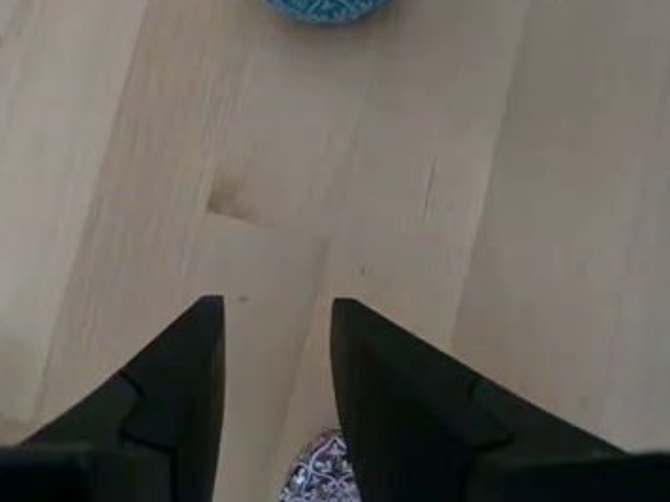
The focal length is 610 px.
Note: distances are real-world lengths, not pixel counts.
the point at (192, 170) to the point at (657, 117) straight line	6.0in
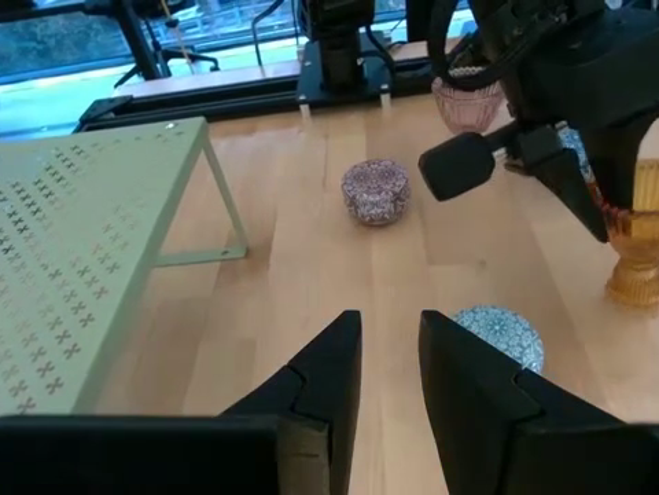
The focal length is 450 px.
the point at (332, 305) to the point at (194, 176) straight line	11.0in
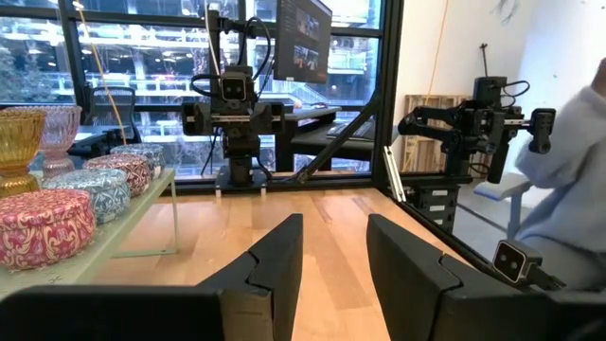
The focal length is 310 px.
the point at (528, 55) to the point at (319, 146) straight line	119.3in
